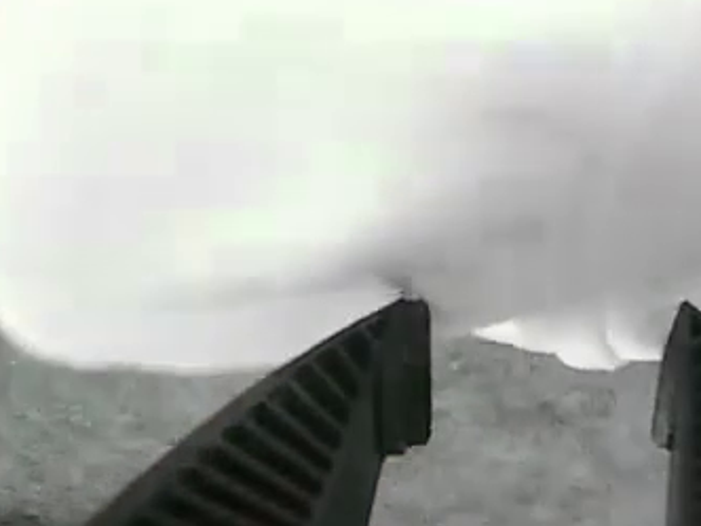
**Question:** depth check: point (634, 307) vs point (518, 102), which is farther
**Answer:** point (634, 307)

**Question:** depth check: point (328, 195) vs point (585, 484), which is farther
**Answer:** point (585, 484)

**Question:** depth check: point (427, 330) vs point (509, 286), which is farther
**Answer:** point (509, 286)

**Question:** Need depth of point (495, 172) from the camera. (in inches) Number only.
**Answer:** 5.3

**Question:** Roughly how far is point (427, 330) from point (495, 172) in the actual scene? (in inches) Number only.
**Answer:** 1.0

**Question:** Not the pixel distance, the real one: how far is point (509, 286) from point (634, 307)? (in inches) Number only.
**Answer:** 0.8

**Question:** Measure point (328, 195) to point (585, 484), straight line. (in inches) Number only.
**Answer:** 3.7

